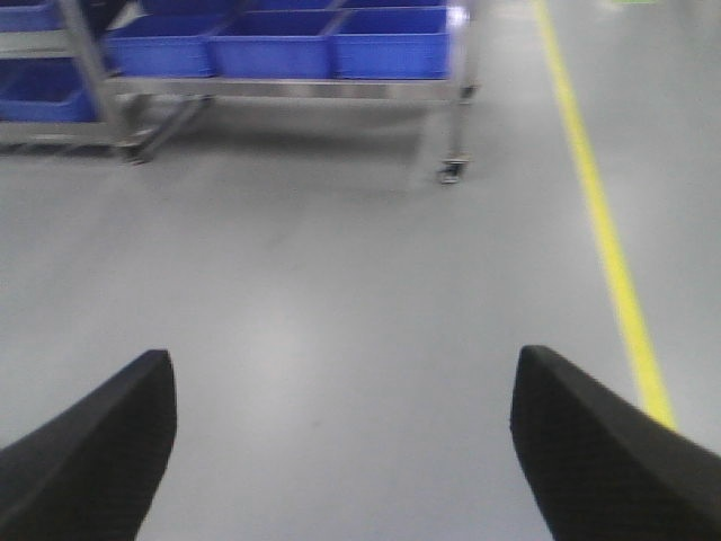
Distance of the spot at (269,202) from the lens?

About 2.134 m.

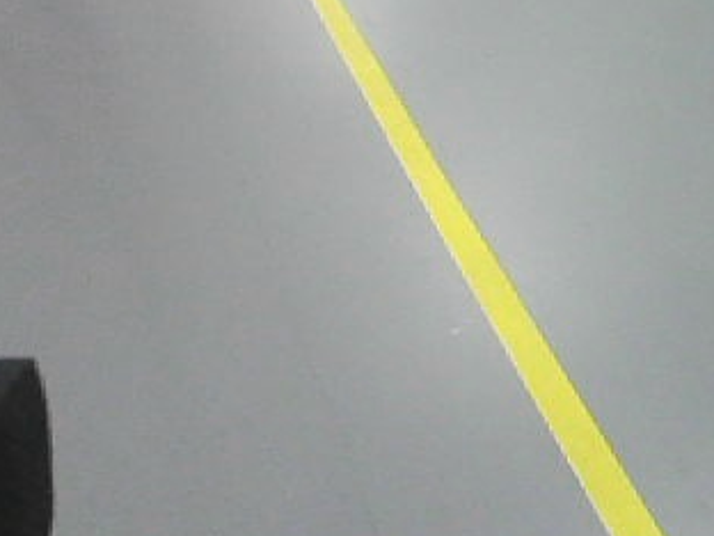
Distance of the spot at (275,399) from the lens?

About 1.456 m.

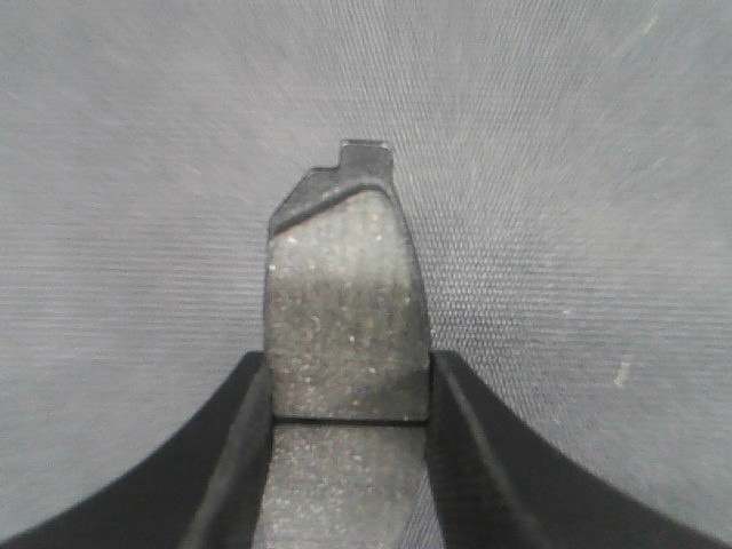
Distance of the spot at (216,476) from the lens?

About 0.075 m.

